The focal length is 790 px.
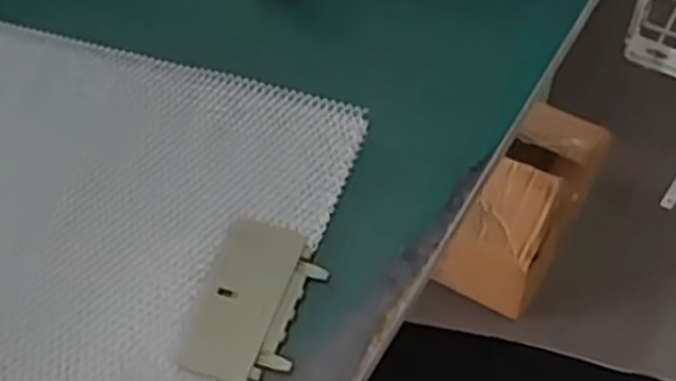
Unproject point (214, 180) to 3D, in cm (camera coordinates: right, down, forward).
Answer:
(-6.9, -0.6, 44.6)

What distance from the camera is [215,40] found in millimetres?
706

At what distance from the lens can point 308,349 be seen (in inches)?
15.55

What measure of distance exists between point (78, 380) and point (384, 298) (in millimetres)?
158

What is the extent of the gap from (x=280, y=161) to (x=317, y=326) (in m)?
0.101

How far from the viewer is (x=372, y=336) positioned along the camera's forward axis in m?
0.398

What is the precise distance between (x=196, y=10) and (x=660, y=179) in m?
0.733

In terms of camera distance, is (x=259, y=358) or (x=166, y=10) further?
(x=166, y=10)

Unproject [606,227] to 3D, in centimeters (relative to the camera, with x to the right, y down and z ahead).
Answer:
(39.6, 5.4, 114.0)

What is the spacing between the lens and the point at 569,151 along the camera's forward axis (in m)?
0.989

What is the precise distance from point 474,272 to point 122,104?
688 mm

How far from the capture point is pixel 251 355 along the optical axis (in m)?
0.392

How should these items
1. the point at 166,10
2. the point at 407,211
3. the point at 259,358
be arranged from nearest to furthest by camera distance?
1. the point at 259,358
2. the point at 407,211
3. the point at 166,10

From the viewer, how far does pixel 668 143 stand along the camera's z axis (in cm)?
106.8

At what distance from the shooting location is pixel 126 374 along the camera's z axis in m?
0.395

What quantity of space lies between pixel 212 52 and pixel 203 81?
24.4 centimetres

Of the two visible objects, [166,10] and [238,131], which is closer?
[238,131]

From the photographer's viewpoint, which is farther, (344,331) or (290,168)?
(290,168)

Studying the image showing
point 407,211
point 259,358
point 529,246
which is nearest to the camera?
point 259,358

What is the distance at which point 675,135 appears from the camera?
1.060 m

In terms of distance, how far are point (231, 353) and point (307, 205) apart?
3.59 inches

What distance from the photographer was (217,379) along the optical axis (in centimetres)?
38.9

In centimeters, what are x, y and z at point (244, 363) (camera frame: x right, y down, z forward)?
(-4.6, 8.6, 39.1)
